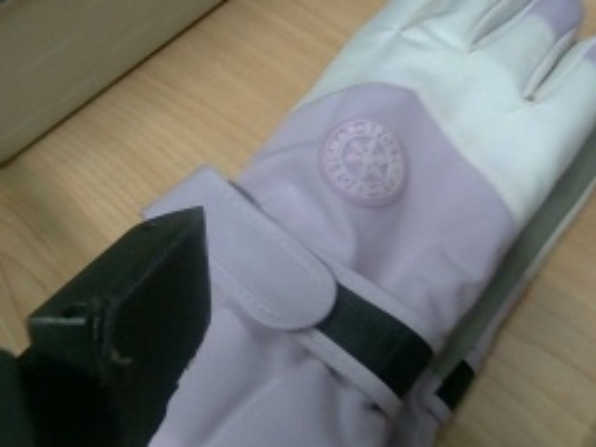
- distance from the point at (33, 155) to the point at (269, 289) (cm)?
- about 21.1 centimetres
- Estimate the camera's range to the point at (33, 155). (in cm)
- about 31.0 centimetres
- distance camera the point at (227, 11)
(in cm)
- about 35.2 centimetres
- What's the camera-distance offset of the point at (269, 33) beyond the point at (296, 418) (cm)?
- about 18.7 centimetres
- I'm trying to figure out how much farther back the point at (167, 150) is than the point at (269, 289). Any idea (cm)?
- about 13.7 centimetres
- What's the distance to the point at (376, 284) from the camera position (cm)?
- about 15.7 centimetres
